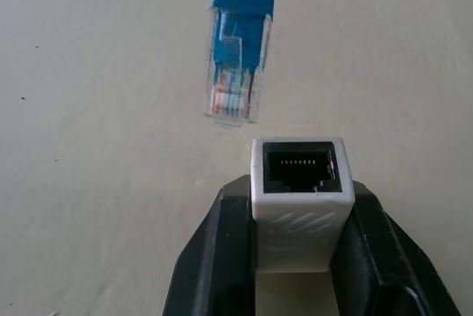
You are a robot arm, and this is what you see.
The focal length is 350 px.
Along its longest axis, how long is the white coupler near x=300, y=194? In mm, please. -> 32
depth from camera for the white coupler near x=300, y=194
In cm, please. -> 7.0
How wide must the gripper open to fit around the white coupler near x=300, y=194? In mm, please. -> 20
